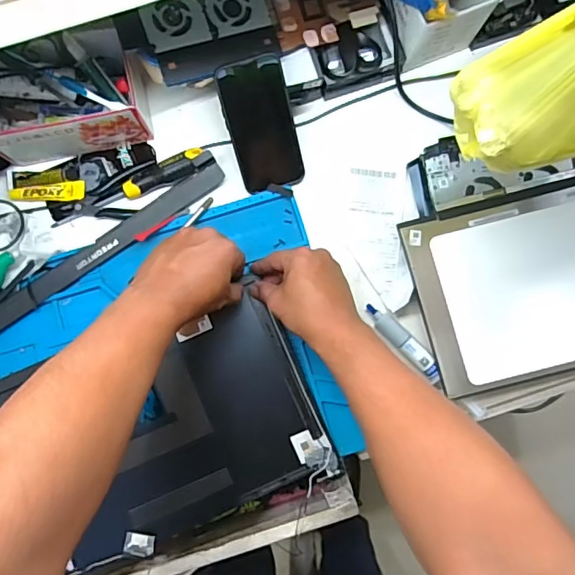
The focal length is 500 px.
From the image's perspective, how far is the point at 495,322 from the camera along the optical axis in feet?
1.873

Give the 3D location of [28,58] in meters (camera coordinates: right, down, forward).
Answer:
(-0.273, -0.242, 0.512)

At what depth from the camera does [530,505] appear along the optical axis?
1.045 feet

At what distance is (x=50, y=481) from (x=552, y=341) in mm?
510

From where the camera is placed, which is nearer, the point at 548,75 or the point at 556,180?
the point at 548,75

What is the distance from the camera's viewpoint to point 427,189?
0.591 m

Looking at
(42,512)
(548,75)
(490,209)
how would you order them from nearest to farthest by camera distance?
(42,512), (548,75), (490,209)

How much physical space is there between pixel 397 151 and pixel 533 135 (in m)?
0.266

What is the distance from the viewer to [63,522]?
29.4 centimetres

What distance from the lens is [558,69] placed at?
12.68 inches

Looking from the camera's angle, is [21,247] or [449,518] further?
[21,247]

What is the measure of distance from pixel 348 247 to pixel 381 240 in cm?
4.2

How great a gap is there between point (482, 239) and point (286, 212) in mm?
227

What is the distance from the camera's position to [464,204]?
0.584 meters

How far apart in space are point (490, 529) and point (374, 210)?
38.9 cm

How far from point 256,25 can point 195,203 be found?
21.5 cm

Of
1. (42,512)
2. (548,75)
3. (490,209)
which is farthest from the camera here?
(490,209)

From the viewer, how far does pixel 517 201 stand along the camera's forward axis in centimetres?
58.6

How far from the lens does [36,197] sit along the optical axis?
1.945ft

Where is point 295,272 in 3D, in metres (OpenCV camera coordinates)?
(0.008, -0.016, 0.499)

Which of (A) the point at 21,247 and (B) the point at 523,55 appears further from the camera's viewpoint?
(A) the point at 21,247

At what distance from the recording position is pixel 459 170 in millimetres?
595

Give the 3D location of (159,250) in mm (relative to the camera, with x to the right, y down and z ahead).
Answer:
(-125, -36, 484)
